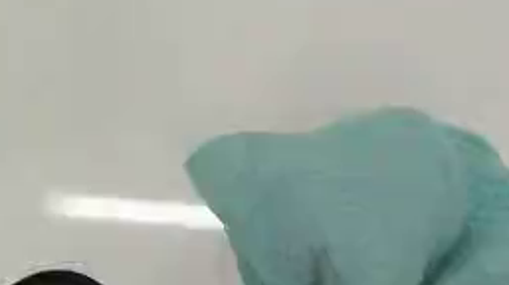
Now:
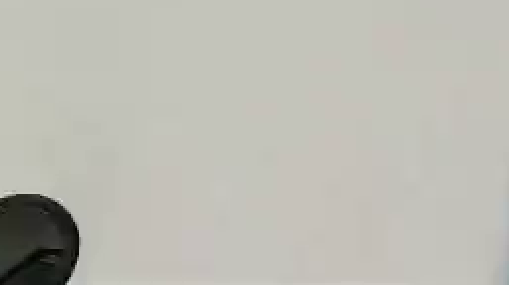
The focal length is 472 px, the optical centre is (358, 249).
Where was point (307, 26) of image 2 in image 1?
[382, 69]
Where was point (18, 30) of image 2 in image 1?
[36, 49]
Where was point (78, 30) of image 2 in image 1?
[107, 55]
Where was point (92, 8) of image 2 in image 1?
[121, 24]
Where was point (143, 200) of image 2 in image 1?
out of view
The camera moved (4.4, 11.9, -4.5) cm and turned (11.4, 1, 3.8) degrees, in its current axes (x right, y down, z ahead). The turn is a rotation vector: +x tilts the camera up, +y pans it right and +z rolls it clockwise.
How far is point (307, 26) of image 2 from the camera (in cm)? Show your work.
Match in image 1: (382, 69)
Lens distortion: small
Without the rotation = (382, 69) rotated by (-11.4, -1, -3.8) degrees = (364, 169)
Disparity in y = 169 − 26 = 143 px
Pixels from centre = 169 − 249 = -80 px
Depth = (focal length × move down − pixels from centre × move ahead) / disparity = (472 × 11.9 − (-80) × (-4.5)) / 143 = (5616.8 − 360) / 143 = 5256.8 / 143 = 36.8 cm
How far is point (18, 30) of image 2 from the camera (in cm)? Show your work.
Match in image 1: (36, 49)
Lens distortion: small
Without the rotation = (36, 49) rotated by (-11.4, -1, -3.8) degrees = (34, 171)
Disparity in y = 171 − 30 = 141 px
Pixels from centre = 171 − 249 = -78 px
Depth = (focal length × move down − pixels from centre × move ahead) / disparity = (472 × 11.9 − (-78) × (-4.5)) / 141 = (5616.8 − 351) / 141 = 5265.8 / 141 = 37.3 cm
